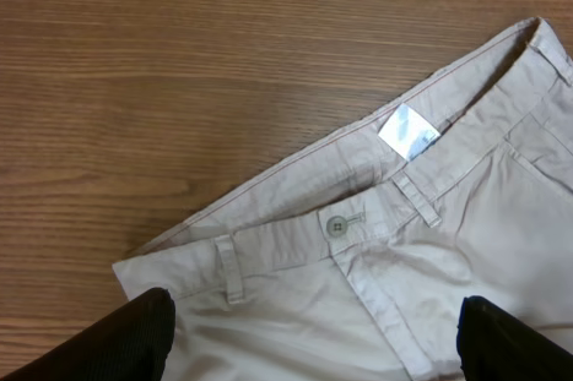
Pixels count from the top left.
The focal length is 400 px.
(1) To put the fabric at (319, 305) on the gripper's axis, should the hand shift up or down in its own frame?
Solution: down
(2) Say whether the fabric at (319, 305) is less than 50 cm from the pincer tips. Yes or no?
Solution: yes
